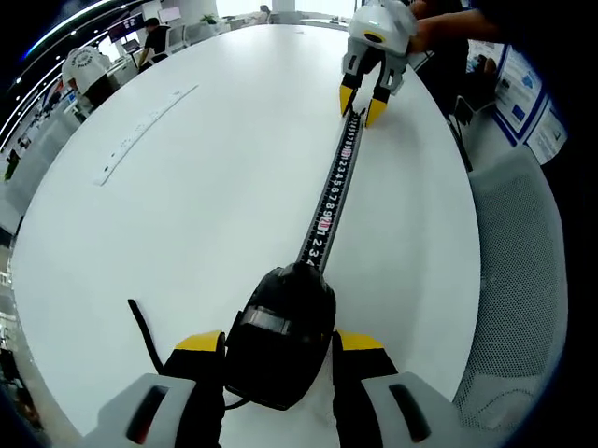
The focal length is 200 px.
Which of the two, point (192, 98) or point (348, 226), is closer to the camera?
point (348, 226)

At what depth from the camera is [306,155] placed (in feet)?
0.727

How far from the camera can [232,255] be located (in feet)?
0.572

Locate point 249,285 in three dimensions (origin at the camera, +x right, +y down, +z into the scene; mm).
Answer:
(-32, 41, 165)

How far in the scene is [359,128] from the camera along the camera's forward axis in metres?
0.236

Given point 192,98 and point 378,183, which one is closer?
point 378,183

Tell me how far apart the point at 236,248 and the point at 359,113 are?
0.281 metres

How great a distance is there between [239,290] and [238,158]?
0.500 feet

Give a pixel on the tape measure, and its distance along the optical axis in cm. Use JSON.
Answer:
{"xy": [281, 323], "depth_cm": 7.1}

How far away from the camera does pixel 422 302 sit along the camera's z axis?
0.520 ft

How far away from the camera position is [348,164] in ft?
0.677

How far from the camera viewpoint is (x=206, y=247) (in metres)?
0.176

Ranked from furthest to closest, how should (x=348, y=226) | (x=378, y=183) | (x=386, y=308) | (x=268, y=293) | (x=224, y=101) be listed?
(x=224, y=101) > (x=378, y=183) > (x=348, y=226) > (x=386, y=308) > (x=268, y=293)

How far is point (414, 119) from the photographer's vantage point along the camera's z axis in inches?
11.13

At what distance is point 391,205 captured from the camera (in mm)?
199

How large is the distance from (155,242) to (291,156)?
18.1 cm

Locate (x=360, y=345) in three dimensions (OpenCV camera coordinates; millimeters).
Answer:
(36, 53, 81)

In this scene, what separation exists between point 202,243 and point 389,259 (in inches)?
7.18
